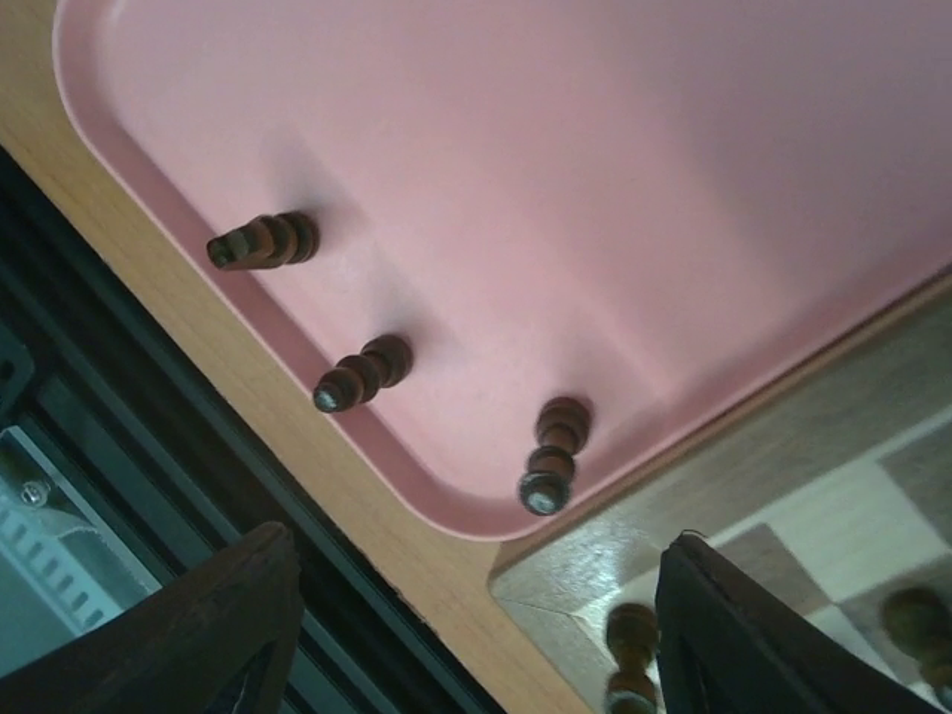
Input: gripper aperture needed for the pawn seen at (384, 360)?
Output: Somewhere near 14 millimetres.
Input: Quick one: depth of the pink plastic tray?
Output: Maybe 160 millimetres.
